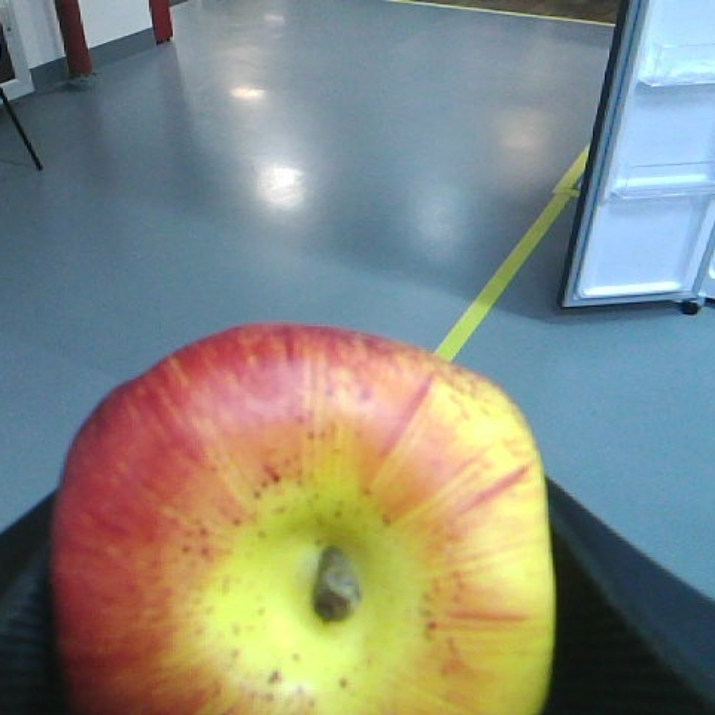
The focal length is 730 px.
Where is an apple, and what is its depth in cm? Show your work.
Position in the image: (300, 513)
Edge pixels: (54, 519), (547, 519)
Size in pixels = 547 - 54 = 493 px
True size ≈ 6.0 cm
Depth = focal length · true size / size in pixels = 730 · 6.0 / 493 = 8.9 cm
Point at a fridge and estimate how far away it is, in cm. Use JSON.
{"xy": [684, 219], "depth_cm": 190.9}
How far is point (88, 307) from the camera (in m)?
2.20
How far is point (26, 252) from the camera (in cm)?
248.0
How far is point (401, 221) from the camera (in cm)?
259.8
